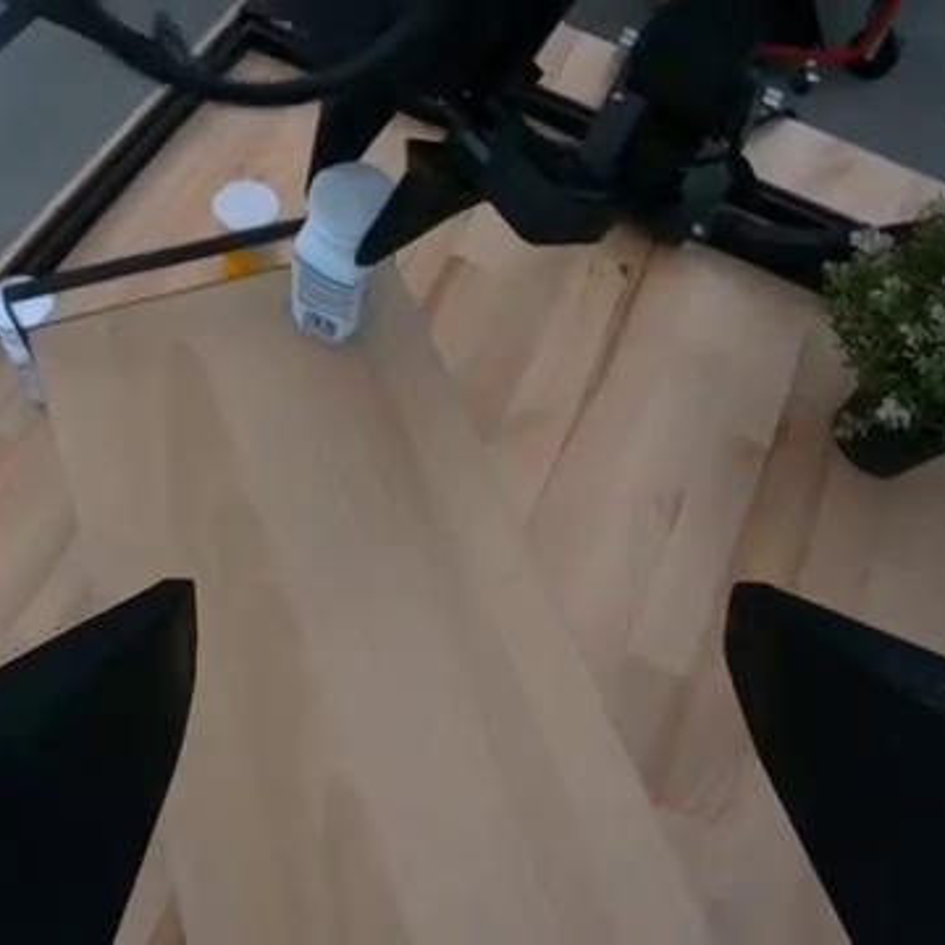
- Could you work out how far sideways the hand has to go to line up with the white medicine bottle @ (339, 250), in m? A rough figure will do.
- Approximately 0.04 m left.
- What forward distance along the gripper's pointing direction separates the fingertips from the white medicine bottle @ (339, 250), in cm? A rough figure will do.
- Roughly 29 cm ahead of the tips.
